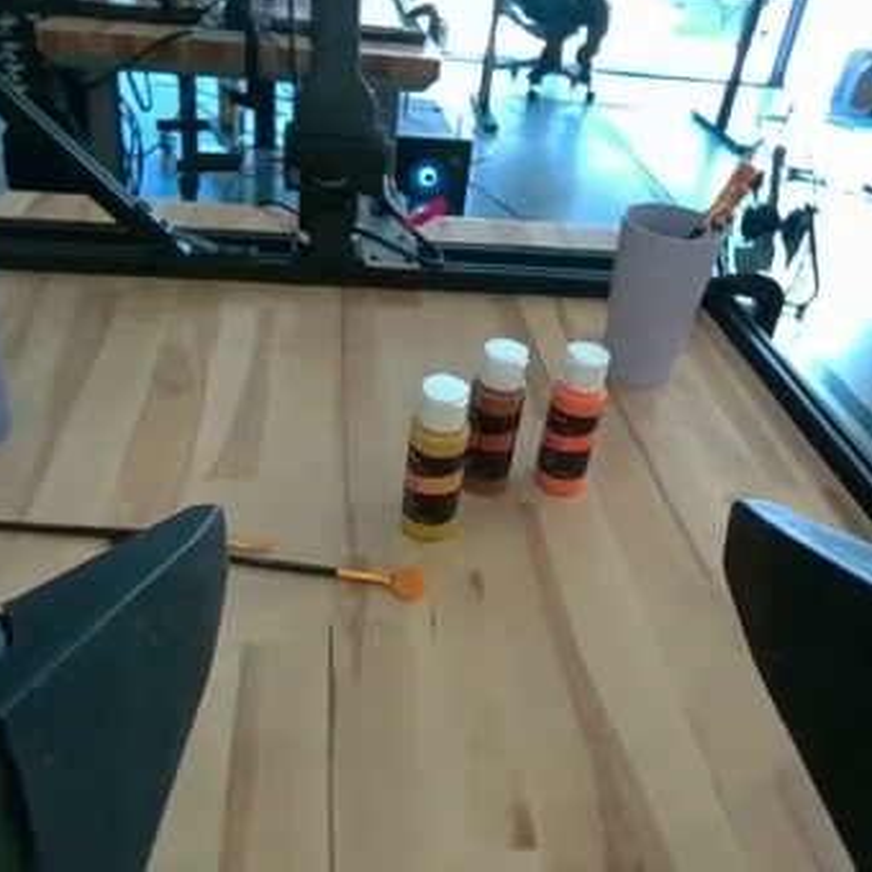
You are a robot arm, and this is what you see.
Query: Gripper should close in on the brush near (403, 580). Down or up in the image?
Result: down
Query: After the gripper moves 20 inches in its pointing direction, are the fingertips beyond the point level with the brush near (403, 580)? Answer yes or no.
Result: yes
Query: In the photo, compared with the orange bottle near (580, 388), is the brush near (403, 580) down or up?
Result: down
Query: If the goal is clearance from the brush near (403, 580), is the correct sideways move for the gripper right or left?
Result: right
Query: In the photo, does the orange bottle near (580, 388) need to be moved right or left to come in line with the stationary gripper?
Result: left
